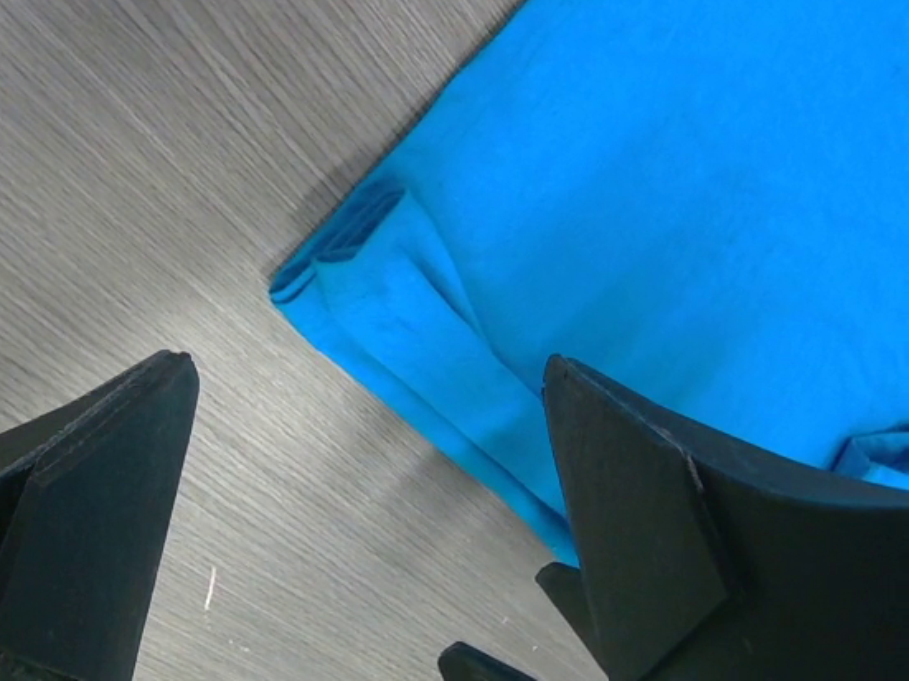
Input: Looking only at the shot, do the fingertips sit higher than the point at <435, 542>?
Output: Yes
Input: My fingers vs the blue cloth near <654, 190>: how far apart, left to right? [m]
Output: Right: 0.133 m
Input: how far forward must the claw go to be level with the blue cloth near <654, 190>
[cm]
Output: 14.8 cm
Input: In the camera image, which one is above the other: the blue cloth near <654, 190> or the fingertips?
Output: The blue cloth near <654, 190>
